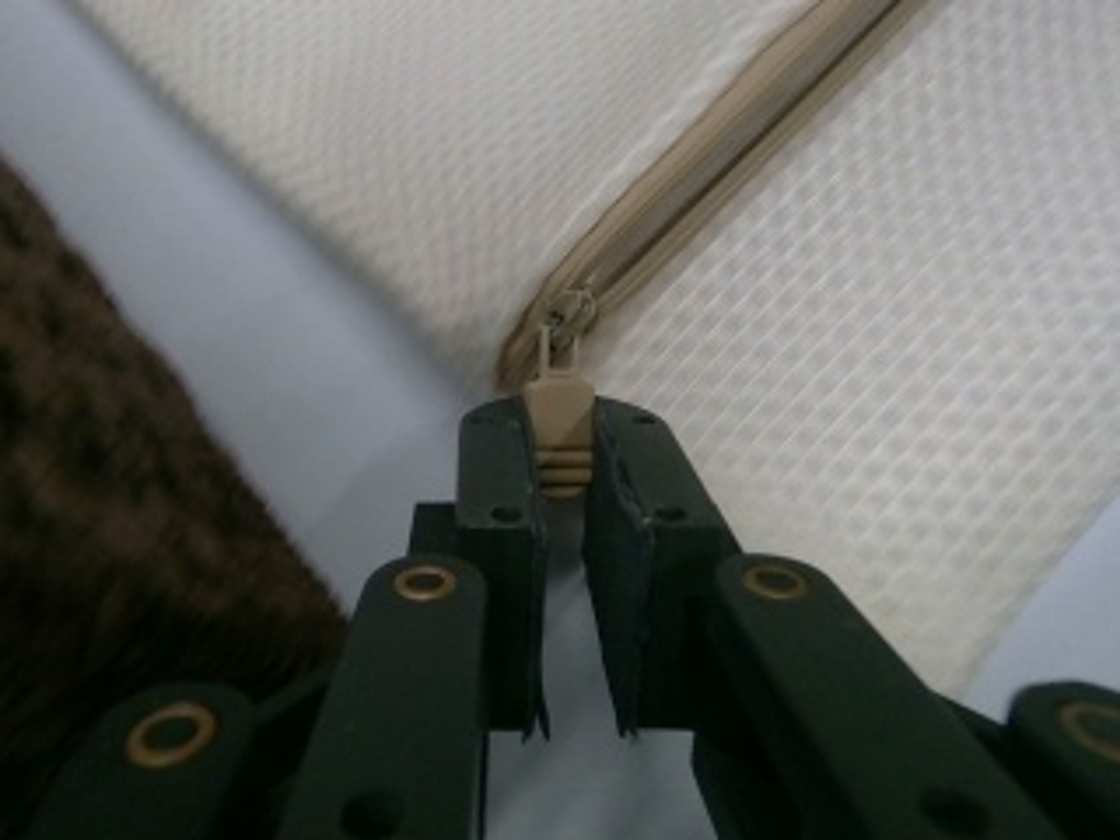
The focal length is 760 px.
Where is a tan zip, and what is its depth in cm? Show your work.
Pixel: (806, 64)
Edges: (666, 150), (721, 204)
Apparent size = √((721 − 666)² + (204 − 150)²) = 77 px
Physical size ≈ 1.3 cm
Depth = focal length × physical size ÷ apparent size = 760 × 1.3 ÷ 77 = 12.8 cm
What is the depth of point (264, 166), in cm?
15.4
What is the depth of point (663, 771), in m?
0.105
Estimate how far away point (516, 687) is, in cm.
7.8
